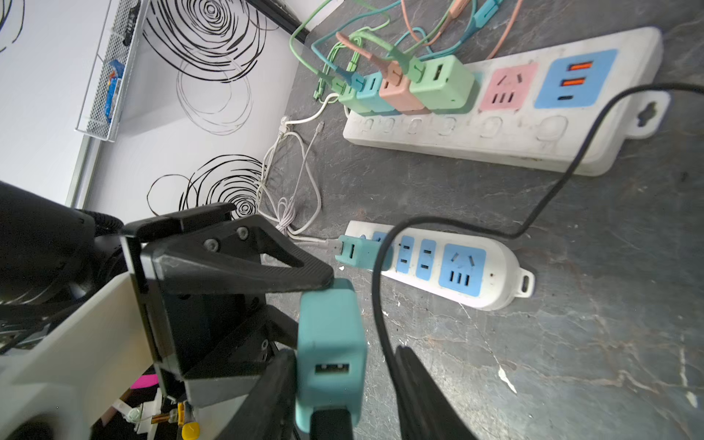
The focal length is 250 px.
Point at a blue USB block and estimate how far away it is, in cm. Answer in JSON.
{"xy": [331, 359], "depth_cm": 8.9}
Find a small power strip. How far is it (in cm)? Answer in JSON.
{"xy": [468, 269], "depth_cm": 19.1}
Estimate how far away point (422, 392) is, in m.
0.068
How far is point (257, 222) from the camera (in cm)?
15.4
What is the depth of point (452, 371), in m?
0.211
